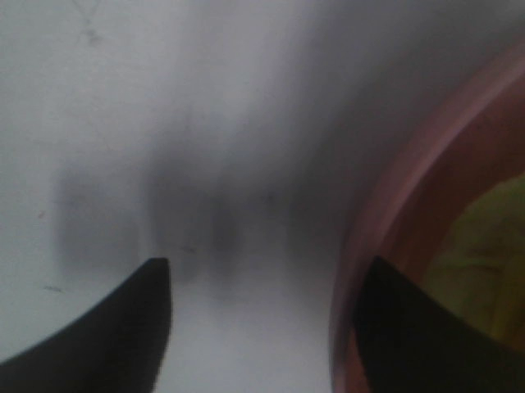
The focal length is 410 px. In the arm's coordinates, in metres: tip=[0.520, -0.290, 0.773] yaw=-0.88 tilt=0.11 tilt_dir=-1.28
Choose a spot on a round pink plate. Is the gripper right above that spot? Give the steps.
Round pink plate: pixel (385, 205)
Spot straight below the gripper: (257, 258)
Error right in the image ≈ 0.037 m
Error up in the image ≈ 0.021 m
Image right, in the arm's axes = (cos(yaw), sin(yaw)) = (cos(-0.88), sin(-0.88)) = (0.637, -0.771)
Image up, in the arm's axes = (-sin(yaw), cos(yaw)) = (0.771, 0.637)
Move = error right × image right + error up × image up = 0.037 × (0.637, -0.771) + 0.021 × (0.771, 0.637) = (0.040, -0.015) m
Target = tip + move = (0.520, -0.290) + (0.040, -0.015) = (0.560, -0.305) m
Length of the move = √(0.040² + (-0.015)²) = 0.043 m
Lined up (within 0.02 m)? 0.043 ≥ 0.02, so no
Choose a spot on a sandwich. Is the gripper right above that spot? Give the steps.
Sandwich: pixel (485, 254)
Spot straight below the gripper: (257, 258)
Error right in the image ≈ 0.061 m
Error up in the image ≈ 0.014 m
Image right, in the arm's axes = (cos(yaw), sin(yaw)) = (cos(-0.88), sin(-0.88)) = (0.637, -0.771)
Image up, in the arm's axes = (-sin(yaw), cos(yaw)) = (0.771, 0.637)
Move = error right × image right + error up × image up = 0.061 × (0.637, -0.771) + 0.014 × (0.771, 0.637) = (0.050, -0.038) m
Target = tip + move = (0.520, -0.290) + (0.050, -0.038) = (0.570, -0.328) m
Length of the move = √(0.050² + (-0.038)²) = 0.063 m
Lined up (within 0.02 m)? 0.063 ≥ 0.02, so no
